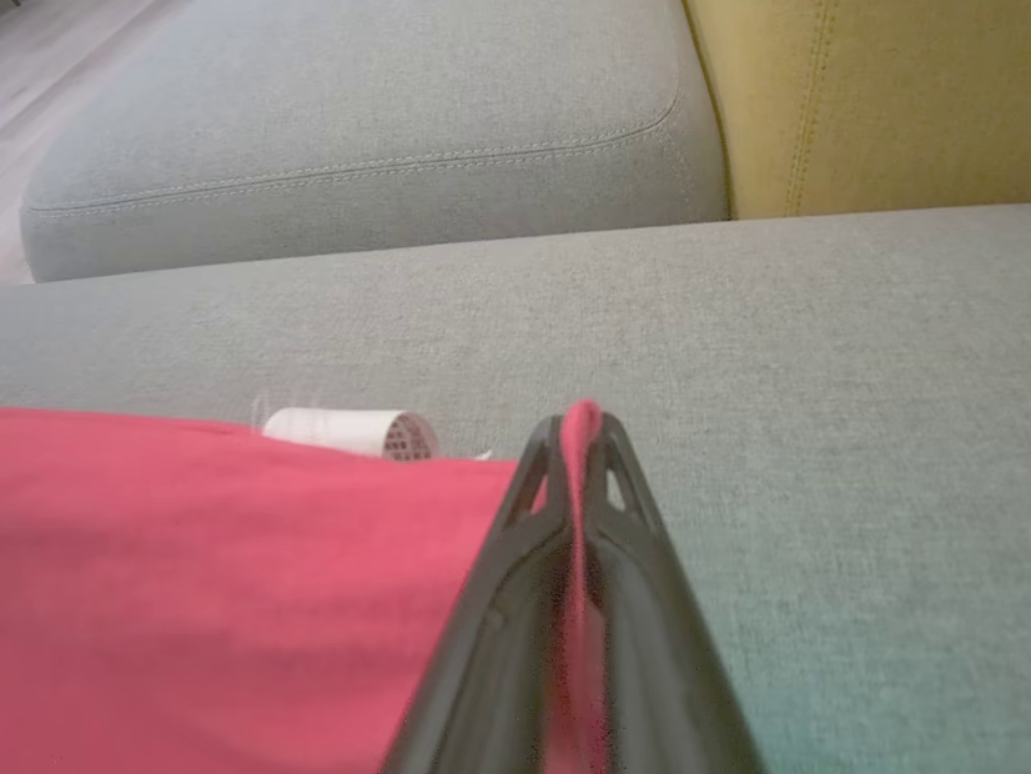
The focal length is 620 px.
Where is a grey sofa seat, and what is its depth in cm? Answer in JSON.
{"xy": [423, 84], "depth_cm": 43.8}
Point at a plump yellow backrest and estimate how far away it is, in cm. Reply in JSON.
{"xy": [984, 44], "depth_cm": 29.0}
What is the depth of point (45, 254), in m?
0.462
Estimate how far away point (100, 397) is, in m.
0.238
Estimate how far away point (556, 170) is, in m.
0.415
